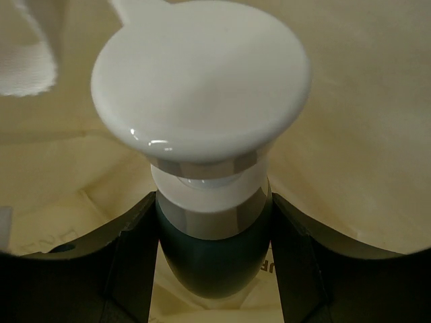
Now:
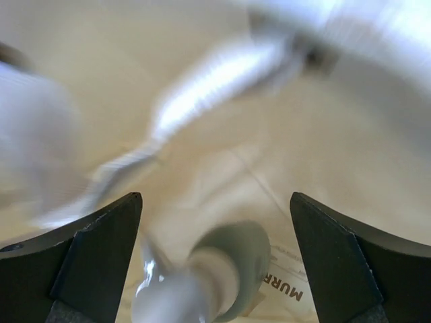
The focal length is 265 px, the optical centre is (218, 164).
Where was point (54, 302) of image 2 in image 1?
on the gripper
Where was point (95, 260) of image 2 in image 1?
on the gripper
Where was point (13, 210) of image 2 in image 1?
out of view
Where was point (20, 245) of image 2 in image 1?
on the gripper
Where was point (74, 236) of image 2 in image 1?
on the gripper
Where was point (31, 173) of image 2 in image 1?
out of view
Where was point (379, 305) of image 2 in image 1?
on the gripper
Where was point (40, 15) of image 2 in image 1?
out of view
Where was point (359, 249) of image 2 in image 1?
on the gripper
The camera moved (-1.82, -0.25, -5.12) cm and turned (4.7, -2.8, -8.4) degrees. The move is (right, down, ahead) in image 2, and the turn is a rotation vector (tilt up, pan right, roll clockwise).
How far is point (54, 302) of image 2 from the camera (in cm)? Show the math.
In image 1: it moves with the camera, so can't triangulate
Depth ~ 7.3 cm
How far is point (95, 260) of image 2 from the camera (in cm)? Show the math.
In image 1: it moves with the camera, so can't triangulate
Depth ~ 9.6 cm
